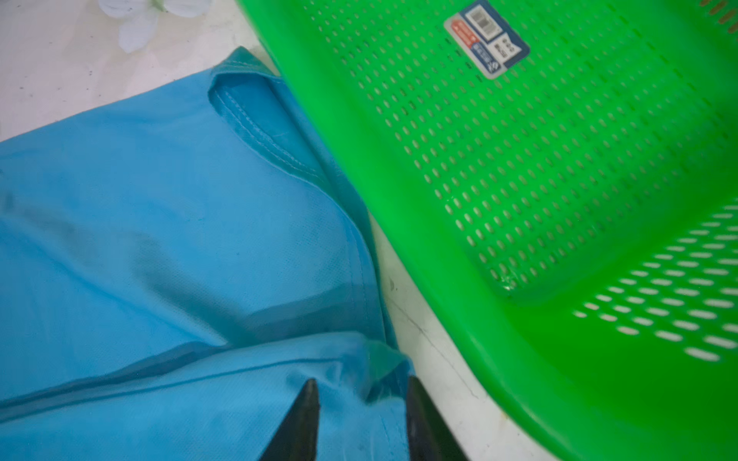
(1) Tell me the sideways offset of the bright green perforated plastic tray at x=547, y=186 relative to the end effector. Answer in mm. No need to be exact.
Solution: 115 mm right
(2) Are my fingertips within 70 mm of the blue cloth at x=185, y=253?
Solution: no
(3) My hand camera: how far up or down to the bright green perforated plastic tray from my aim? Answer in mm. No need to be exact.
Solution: 44 mm up
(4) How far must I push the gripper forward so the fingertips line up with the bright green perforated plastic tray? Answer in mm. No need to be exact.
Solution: about 98 mm
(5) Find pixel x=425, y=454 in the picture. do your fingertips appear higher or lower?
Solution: higher
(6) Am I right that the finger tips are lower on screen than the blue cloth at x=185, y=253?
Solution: yes
